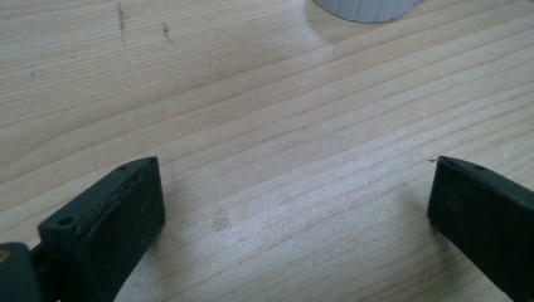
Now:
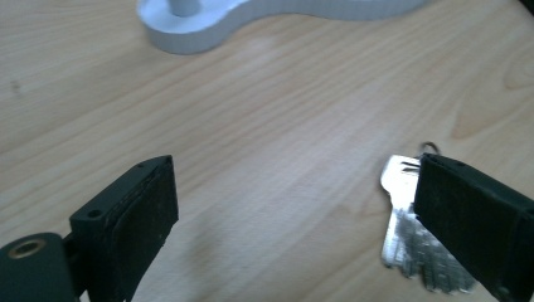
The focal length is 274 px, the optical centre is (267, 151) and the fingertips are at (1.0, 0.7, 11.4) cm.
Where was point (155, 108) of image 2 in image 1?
[327, 81]
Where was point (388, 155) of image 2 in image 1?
out of view
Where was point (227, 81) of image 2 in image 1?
[412, 62]
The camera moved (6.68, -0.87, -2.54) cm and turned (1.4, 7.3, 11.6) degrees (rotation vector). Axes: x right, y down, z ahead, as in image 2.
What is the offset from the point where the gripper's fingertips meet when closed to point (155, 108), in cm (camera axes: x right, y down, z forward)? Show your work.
Match in image 1: (327, 81)
Lens distortion: small
With the camera's turn undone = (327, 81) rotated by (-1.4, -7.3, -11.6) degrees = (277, 82)
Shift in x = 277 - 155 = 122 px
Pixels from centre = 277 - 267 = 10 px
Depth = (focal length * move right - pixels from centre * move ahead) / shift = (274 * 6.68 - 10 * (-2.54)) / 122 = (1830.32 - (-25.4)) / 122 = 1855.72 / 122 = 15.2 cm
Right of the camera = (x - centre x) * depth / focal length = (155 - 267) * 15.2 / 274 = -6.2 cm
Down from the camera = (y - centre y) * depth / focal length = (108 - 151) * 15.2 / 274 = -2.4 cm
Offset = (right, down, depth) - fingertips = (-6.2, -2.4, 15.2) - (1.0, 0.7, 11.4) = (-7.2, -3.1, 3.8) cm
If I closed now, would that point be between the fingertips? no
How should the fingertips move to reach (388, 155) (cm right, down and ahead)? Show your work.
Match in image 1: out of view, so can't triangulate
Depth by eye: about 14.0 cm
Right of the camera = (x - centre x) * depth / focal length = (388 - 267) * 14.0 / 274 = 6.2 cm
Down from the camera = (y - centre y) * depth / focal length = (155 - 151) * 14.0 / 274 = 0.2 cm
Offset = (right, down, depth) - fingertips = (6.2, 0.2, 14.0) - (1.0, 0.7, 11.4) = (5.2, -0.5, 2.6) cm
If I closed now, would that point be between the fingertips? no
